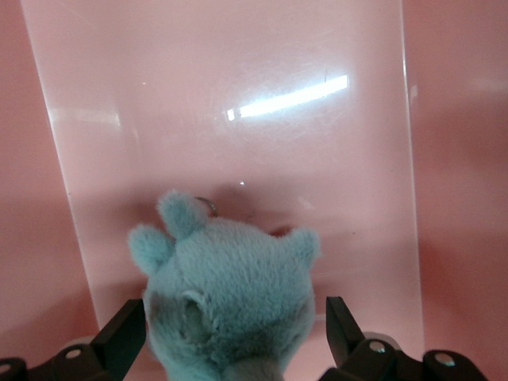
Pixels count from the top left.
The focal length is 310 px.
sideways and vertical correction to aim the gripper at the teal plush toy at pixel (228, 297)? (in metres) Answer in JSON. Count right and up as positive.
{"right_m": -0.002, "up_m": 0.017}
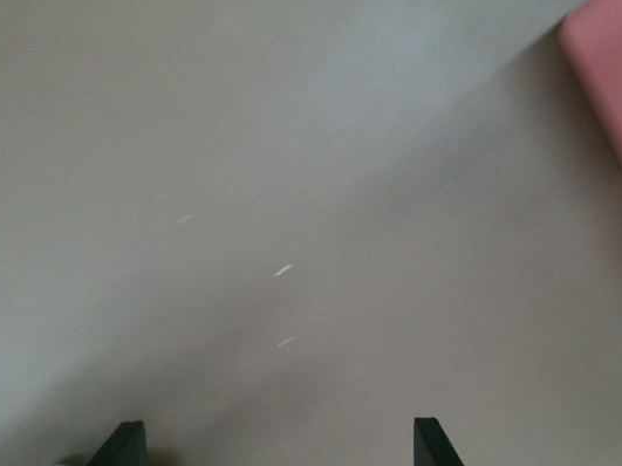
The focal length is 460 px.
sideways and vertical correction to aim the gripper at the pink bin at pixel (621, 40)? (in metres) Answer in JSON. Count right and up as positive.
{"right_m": 0.219, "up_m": 0.190}
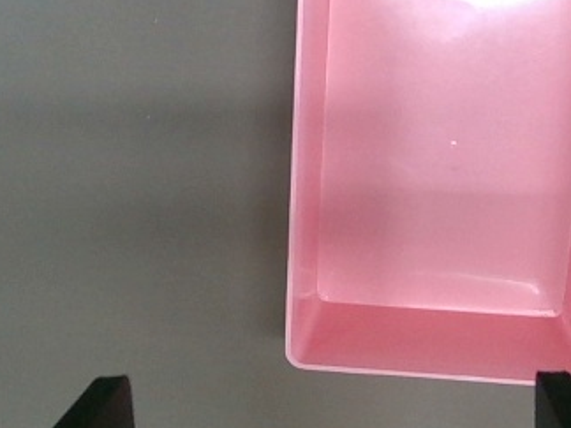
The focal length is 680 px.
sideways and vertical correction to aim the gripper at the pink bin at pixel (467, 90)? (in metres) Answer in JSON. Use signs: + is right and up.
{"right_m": 0.088, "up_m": 0.050}
